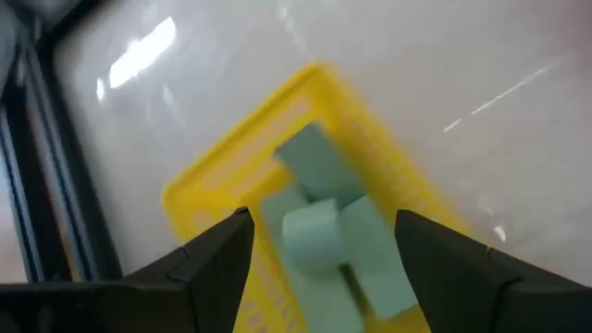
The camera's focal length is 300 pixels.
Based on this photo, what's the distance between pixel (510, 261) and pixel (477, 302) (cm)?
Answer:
1.2
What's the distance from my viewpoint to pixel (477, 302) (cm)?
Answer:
6.5
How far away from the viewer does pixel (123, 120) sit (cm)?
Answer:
23.9
